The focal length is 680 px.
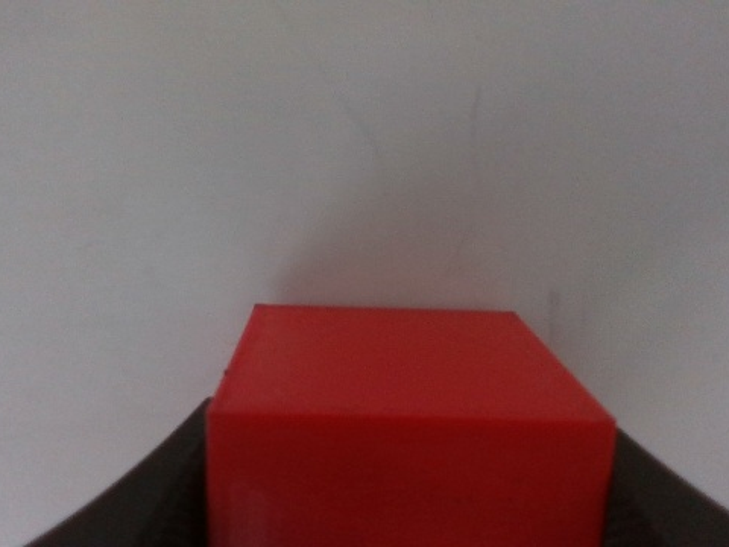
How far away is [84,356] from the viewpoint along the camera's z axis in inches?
5.16

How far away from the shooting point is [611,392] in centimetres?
13.8

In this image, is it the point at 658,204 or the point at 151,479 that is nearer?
the point at 151,479

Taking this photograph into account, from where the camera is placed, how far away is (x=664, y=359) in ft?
0.45

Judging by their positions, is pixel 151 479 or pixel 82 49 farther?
pixel 82 49

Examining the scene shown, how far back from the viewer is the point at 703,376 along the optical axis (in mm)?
138

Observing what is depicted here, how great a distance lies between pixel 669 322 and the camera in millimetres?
135

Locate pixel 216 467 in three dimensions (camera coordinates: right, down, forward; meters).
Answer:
(-0.019, 0.024, 0.086)

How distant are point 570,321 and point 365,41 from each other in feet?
0.21

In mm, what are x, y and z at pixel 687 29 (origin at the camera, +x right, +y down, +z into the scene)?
(57, -43, 124)

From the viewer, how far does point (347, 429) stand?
0.278 feet

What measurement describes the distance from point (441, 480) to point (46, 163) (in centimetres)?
8.9

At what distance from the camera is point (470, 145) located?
0.13 m

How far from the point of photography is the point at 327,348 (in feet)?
0.36

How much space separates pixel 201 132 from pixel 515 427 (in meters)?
0.07
